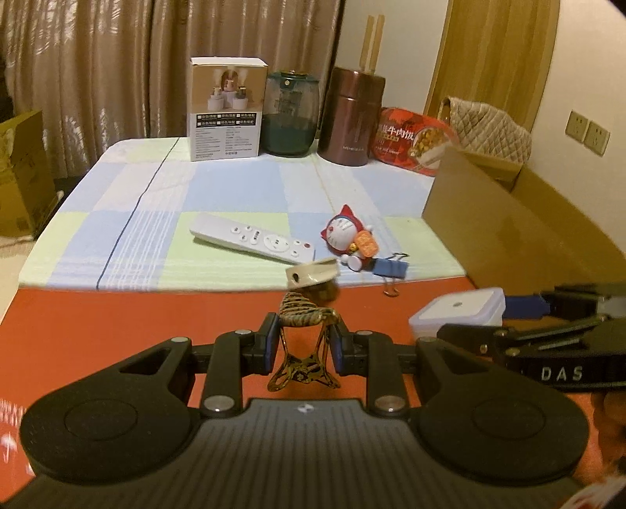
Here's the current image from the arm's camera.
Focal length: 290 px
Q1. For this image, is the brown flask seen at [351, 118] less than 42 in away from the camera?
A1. yes

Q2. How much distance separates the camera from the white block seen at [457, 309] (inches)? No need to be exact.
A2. About 7 in.

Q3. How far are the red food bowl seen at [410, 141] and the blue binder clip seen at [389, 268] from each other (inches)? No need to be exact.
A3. About 15 in, straight-line.

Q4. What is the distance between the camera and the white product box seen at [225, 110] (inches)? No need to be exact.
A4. It's about 18 in away.

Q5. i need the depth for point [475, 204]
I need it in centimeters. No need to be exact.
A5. 33 cm from the camera.

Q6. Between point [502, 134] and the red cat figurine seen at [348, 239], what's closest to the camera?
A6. the red cat figurine seen at [348, 239]

